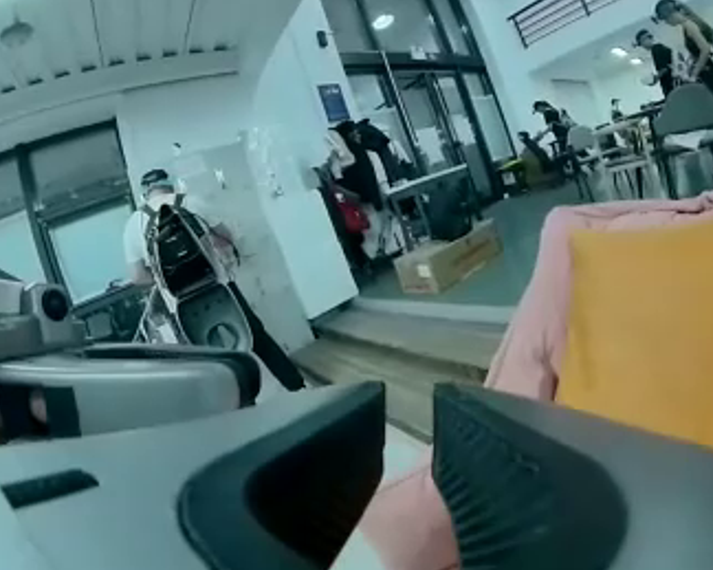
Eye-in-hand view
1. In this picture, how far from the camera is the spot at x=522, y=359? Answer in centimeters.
It's 54.4 centimeters away.
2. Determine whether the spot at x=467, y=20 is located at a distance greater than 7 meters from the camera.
no
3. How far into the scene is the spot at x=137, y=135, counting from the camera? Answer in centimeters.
Estimated at 240.3 centimeters.
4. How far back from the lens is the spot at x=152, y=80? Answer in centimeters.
234.2 centimeters from the camera.
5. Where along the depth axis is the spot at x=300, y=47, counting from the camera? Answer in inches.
The camera is 119.6 inches from the spot at x=300, y=47.
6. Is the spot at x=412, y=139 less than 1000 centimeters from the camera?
yes
